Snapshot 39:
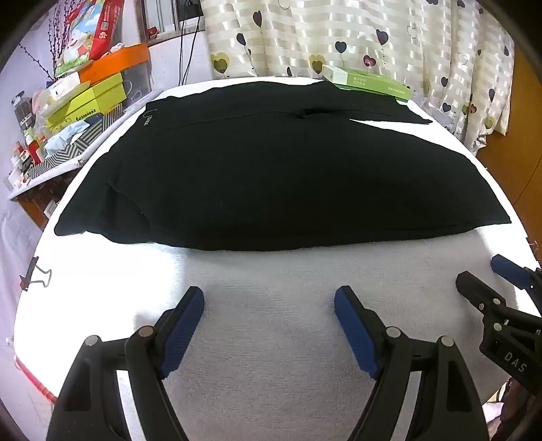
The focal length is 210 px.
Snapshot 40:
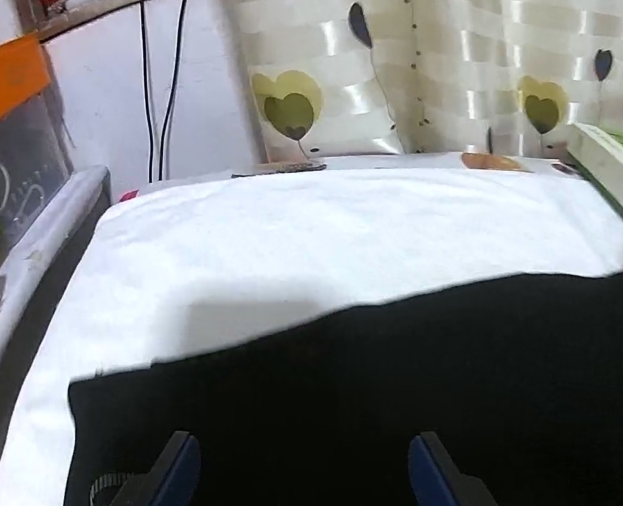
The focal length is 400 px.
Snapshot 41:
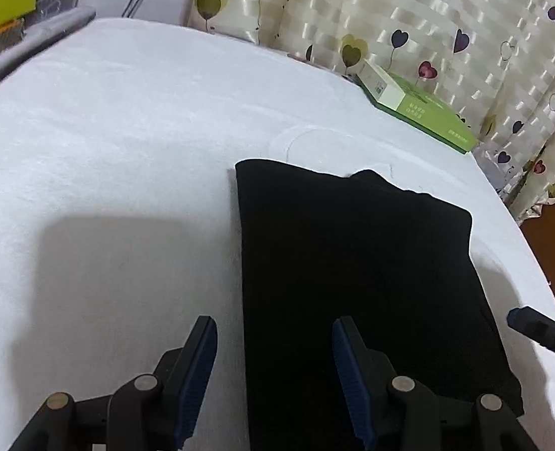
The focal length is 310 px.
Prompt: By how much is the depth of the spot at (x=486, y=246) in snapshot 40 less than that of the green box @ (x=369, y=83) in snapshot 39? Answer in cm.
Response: 12.9 centimeters

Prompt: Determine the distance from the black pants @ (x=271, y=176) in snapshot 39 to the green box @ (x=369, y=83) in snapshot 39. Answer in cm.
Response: approx. 47.4 centimeters

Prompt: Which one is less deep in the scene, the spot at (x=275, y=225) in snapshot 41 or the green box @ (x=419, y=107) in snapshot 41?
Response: the spot at (x=275, y=225) in snapshot 41

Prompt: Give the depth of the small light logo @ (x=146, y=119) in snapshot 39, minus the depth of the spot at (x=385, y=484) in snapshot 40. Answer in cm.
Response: 15.2 centimeters

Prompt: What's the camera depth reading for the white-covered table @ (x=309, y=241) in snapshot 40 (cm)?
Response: approx. 26.8 centimeters

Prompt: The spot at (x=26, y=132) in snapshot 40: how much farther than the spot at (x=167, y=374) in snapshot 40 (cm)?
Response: approx. 19.5 centimeters

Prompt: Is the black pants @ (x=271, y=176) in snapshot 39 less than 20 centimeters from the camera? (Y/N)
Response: Y

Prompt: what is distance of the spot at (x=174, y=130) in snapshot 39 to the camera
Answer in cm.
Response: approx. 23.9 centimeters

